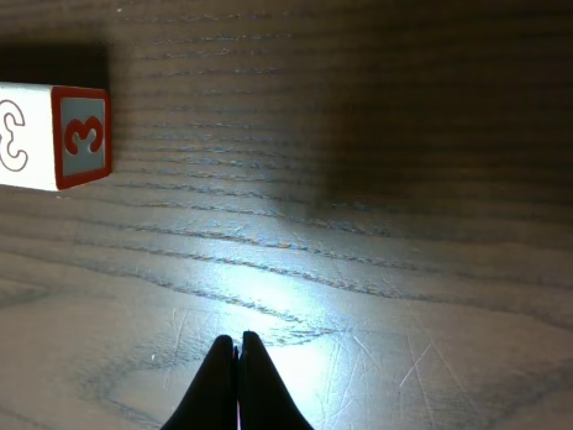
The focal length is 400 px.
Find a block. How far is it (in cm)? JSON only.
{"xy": [37, 125], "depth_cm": 10.9}
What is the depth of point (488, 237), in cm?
11.3
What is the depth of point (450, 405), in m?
0.13
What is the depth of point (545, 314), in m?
0.11
